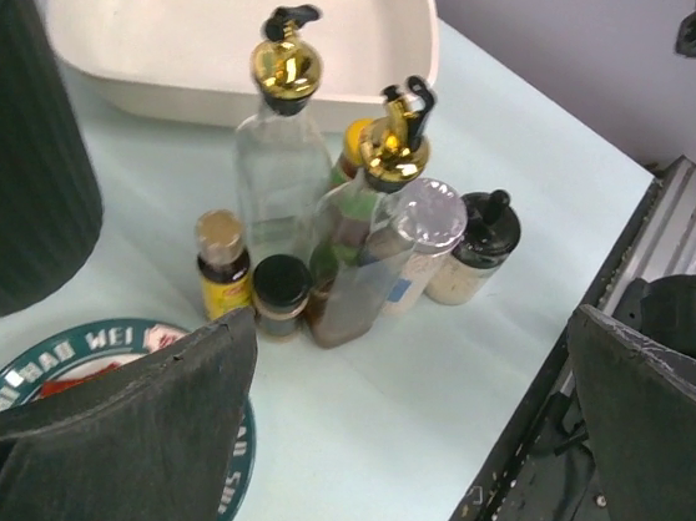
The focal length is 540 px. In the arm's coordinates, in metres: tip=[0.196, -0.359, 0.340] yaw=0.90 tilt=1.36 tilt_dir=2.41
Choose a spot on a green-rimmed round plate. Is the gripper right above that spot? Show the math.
Green-rimmed round plate: at (46, 367)
Where the gripper would land: (316, 464)
Offset right in the image ≈ -0.208 m
Offset up in the image ≈ 0.061 m
Image right, in the arm's axes = (cos(yaw), sin(yaw)) = (cos(0.90), sin(0.90)) = (0.622, 0.783)
Image up, in the arm's axes = (-sin(yaw), cos(yaw)) = (-0.783, 0.622)
Move = offset right · image right + offset up · image up = -0.208 · (0.622, 0.783) + 0.061 · (-0.783, 0.622) = (-0.177, -0.125) m
Goal = tip + move = (0.196, -0.359) + (-0.177, -0.125) = (0.019, -0.484) m
Distance to move = √((-0.177)² + (-0.125)²) = 0.217 m
Lined up (within 0.02 m)? 0.217 ≥ 0.02, so no
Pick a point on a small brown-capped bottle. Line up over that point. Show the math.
Small brown-capped bottle: at (220, 267)
Where the gripper would land: (316, 464)
Offset right in the image ≈ -0.082 m
Offset up in the image ≈ 0.108 m
Image right, in the arm's axes = (cos(yaw), sin(yaw)) = (cos(0.90), sin(0.90)) = (0.622, 0.783)
Image up, in the arm's axes = (-sin(yaw), cos(yaw)) = (-0.783, 0.622)
Move = offset right · image right + offset up · image up = -0.082 · (0.622, 0.783) + 0.108 · (-0.783, 0.622) = (-0.136, 0.003) m
Goal = tip + move = (0.196, -0.359) + (-0.136, 0.003) = (0.060, -0.356) m
Distance to move = √((-0.136)² + 0.003²) = 0.136 m
Lined up to begin with (within 0.02 m)? 0.136 ≥ 0.02, so no
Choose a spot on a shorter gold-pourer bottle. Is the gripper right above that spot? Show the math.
Shorter gold-pourer bottle: at (364, 241)
Where the gripper would land: (316, 464)
Offset right in the image ≈ 0.007 m
Offset up in the image ≈ 0.107 m
Image right, in the arm's axes = (cos(yaw), sin(yaw)) = (cos(0.90), sin(0.90)) = (0.622, 0.783)
Image up, in the arm's axes = (-sin(yaw), cos(yaw)) = (-0.783, 0.622)
Move = offset right · image right + offset up · image up = 0.007 · (0.622, 0.783) + 0.107 · (-0.783, 0.622) = (-0.079, 0.072) m
Goal = tip + move = (0.196, -0.359) + (-0.079, 0.072) = (0.117, -0.287) m
Distance to move = √((-0.079)² + 0.072²) = 0.107 m
Lined up (within 0.02 m)? 0.107 ≥ 0.02, so no
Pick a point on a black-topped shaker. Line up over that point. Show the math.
Black-topped shaker: at (487, 238)
Where the gripper would land: (316, 464)
Offset right in the image ≈ 0.114 m
Offset up in the image ≈ 0.159 m
Image right, in the arm's axes = (cos(yaw), sin(yaw)) = (cos(0.90), sin(0.90)) = (0.622, 0.783)
Image up, in the arm's axes = (-sin(yaw), cos(yaw)) = (-0.783, 0.622)
Move = offset right · image right + offset up · image up = 0.114 · (0.622, 0.783) + 0.159 · (-0.783, 0.622) = (-0.054, 0.188) m
Goal = tip + move = (0.196, -0.359) + (-0.054, 0.188) = (0.142, -0.171) m
Distance to move = √((-0.054)² + 0.188²) = 0.196 m
Lined up to begin with (within 0.02 m)? 0.196 ≥ 0.02, so no
